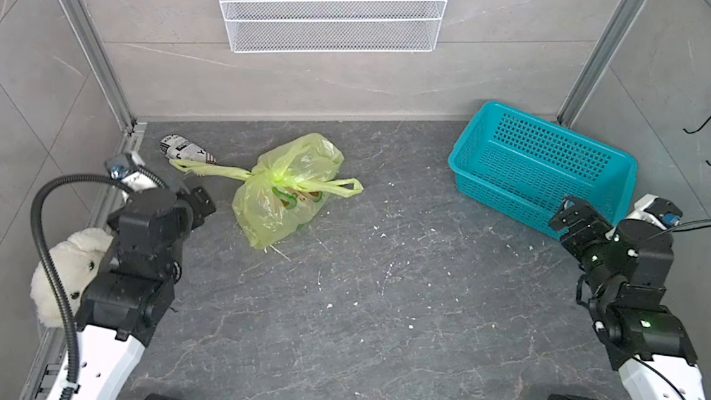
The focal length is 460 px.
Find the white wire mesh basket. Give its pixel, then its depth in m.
(387, 14), 0.901 m
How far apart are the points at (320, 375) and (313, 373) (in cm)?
1.3
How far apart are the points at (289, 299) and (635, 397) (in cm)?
58.3
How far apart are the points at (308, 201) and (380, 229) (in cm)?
17.8
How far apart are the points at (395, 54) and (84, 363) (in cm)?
89.7
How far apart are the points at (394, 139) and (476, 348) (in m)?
0.533
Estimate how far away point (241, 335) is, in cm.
87.5
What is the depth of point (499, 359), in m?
0.847
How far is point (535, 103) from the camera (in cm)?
124.7
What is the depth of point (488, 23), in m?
1.048
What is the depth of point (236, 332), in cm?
88.1
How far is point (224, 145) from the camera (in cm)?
118.5
